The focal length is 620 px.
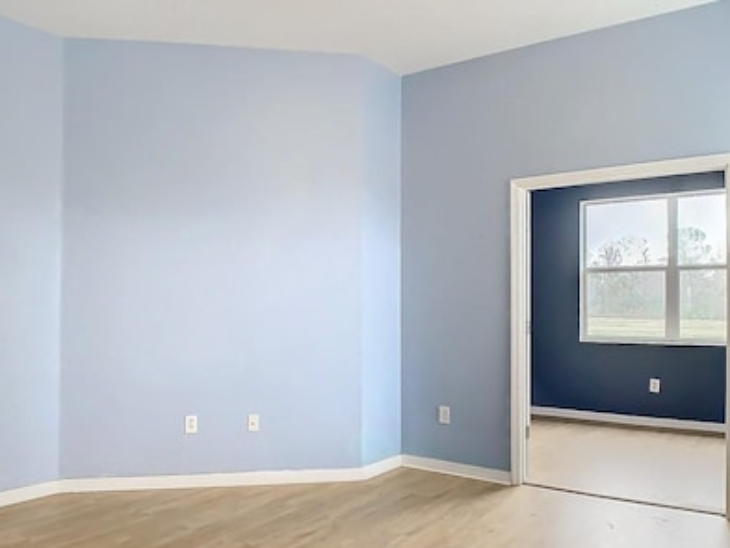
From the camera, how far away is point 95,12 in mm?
3823

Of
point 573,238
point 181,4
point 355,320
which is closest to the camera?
point 181,4

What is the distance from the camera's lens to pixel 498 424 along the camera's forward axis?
14.4ft

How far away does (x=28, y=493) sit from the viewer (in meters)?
3.77

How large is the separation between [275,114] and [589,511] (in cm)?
332

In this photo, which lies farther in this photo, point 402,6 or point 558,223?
point 558,223

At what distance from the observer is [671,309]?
21.4 feet

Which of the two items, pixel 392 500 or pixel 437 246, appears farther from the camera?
pixel 437 246

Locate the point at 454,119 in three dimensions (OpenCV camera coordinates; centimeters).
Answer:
(65, -113, 474)

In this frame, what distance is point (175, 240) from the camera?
422 centimetres

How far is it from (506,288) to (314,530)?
2.14 meters

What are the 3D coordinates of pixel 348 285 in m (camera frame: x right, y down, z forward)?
(-0.13, 0.09, 4.49)

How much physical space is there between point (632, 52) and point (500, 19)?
0.86 meters

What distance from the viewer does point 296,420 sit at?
14.2ft

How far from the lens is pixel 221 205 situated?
4306 millimetres

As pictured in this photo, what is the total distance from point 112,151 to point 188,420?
1.90 m

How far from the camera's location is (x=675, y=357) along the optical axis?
253 inches

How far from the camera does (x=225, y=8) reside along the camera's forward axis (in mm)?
3819

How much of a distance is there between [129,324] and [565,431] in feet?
14.3

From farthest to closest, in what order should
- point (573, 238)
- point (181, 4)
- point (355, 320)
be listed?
point (573, 238), point (355, 320), point (181, 4)

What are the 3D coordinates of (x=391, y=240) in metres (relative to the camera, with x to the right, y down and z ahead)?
(0.19, -0.25, 4.84)

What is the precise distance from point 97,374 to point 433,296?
2.48 metres

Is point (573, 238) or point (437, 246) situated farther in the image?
point (573, 238)
